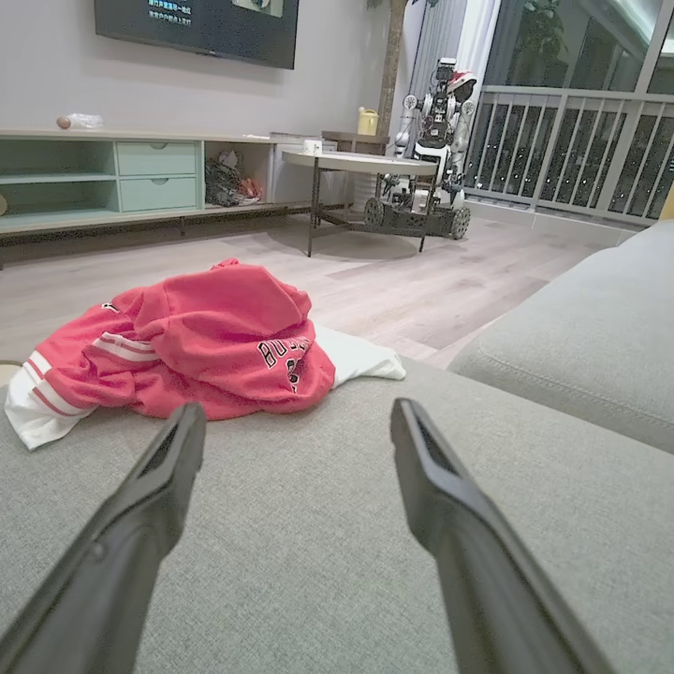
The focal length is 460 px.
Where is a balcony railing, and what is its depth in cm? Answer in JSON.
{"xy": [578, 151], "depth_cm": 338.4}
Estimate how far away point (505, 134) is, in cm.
370.7
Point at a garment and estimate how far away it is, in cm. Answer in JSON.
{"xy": [199, 338], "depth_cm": 35.7}
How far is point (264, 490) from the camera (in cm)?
30.2
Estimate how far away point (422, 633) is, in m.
0.22
